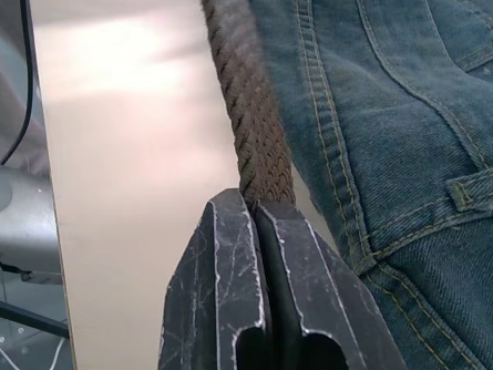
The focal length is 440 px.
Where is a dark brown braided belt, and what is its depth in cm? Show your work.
Location: (238, 71)
Edge pixels: (211, 54), (259, 42)
Size in the image = √((259 − 211)² + (54 − 42)²) = 49 px
Real size ≈ 1.2 cm
Depth = focal length × real size / size in the image = 440 × 1.2 / 49 = 10.8 cm
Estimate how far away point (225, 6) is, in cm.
10.4
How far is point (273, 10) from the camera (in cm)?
26.5
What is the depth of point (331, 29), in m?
0.253
